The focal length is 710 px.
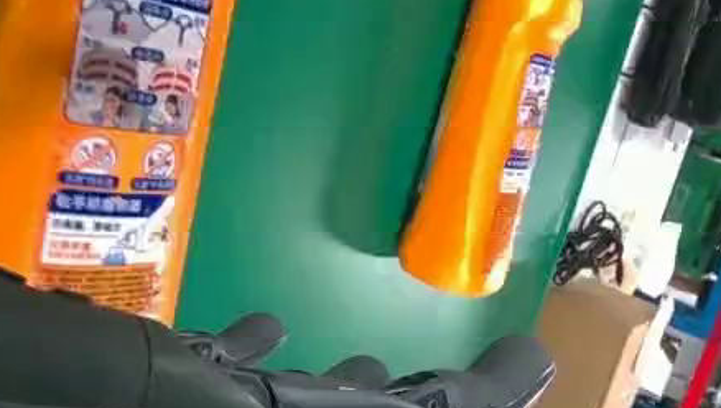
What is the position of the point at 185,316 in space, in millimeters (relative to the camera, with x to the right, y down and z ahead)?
(-97, 62, 399)

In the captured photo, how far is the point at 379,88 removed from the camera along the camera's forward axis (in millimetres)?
470

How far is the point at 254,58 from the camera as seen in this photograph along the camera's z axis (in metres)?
0.37

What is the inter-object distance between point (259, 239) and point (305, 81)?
0.10 metres

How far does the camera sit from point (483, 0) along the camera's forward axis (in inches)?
19.42

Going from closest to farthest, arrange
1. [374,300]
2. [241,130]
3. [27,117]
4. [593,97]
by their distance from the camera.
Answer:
[27,117] < [241,130] < [374,300] < [593,97]

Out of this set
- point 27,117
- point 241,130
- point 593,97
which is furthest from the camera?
point 593,97

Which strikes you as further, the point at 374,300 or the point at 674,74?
the point at 674,74

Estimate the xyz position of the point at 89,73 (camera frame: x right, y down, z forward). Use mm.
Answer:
(-91, -44, 241)

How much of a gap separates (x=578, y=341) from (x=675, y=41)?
387mm

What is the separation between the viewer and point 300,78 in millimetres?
405

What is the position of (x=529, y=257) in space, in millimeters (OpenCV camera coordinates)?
(194, 61, 816)

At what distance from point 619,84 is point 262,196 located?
61.3 cm

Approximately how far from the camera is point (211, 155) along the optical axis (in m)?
0.37

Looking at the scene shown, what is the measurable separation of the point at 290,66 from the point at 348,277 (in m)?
0.18

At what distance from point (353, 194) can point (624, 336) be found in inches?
21.03

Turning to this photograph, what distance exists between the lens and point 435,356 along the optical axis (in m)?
0.70

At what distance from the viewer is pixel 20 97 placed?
23.9cm

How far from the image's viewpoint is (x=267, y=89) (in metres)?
0.39

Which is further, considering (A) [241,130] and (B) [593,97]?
(B) [593,97]

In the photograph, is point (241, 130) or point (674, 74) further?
point (674, 74)

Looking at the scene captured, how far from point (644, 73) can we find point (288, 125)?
61.1 cm

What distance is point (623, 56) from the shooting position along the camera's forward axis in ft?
2.78
